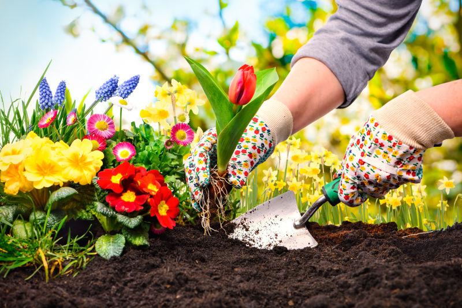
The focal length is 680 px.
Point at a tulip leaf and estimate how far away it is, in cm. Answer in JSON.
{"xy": [244, 118], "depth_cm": 81.6}
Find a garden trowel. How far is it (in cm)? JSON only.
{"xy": [281, 221], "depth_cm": 94.9}
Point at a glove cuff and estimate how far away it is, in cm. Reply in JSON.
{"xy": [413, 121], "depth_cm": 82.1}
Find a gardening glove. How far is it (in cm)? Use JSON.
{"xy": [390, 148], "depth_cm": 83.7}
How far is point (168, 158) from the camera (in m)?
0.903
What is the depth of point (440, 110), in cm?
82.1
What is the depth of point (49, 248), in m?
0.771
